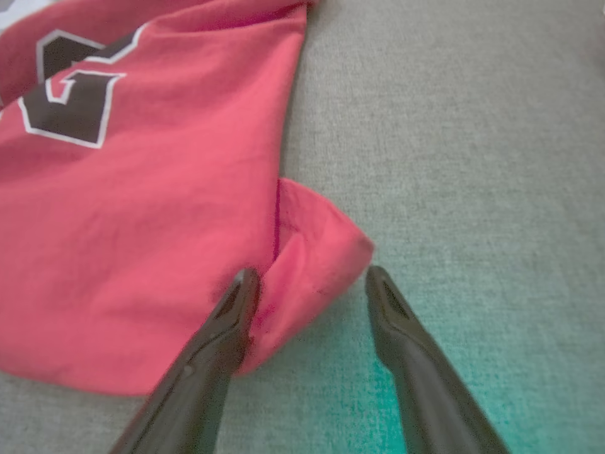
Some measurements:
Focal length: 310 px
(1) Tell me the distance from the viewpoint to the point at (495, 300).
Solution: ~3.9 inches.
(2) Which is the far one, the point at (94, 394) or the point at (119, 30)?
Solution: The point at (119, 30).
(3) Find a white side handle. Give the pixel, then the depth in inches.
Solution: I don't see the white side handle anywhere in the frame.
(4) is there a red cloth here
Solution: Yes.
